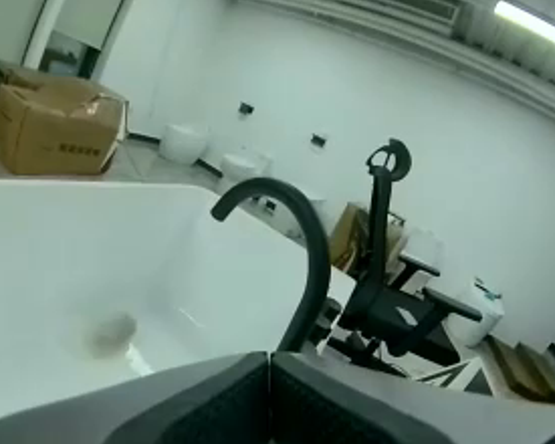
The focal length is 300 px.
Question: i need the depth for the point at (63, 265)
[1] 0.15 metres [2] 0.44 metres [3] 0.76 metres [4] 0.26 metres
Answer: [3] 0.76 metres

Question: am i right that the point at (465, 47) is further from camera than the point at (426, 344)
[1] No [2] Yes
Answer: [2] Yes

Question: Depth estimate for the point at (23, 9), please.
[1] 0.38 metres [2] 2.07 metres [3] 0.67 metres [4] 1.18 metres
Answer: [2] 2.07 metres

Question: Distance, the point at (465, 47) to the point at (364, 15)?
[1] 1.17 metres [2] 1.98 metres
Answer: [1] 1.17 metres

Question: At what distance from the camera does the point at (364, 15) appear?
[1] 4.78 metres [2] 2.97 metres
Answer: [2] 2.97 metres

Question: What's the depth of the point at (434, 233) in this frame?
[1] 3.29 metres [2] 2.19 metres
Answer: [1] 3.29 metres

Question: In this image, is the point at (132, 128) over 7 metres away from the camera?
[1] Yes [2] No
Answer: [2] No

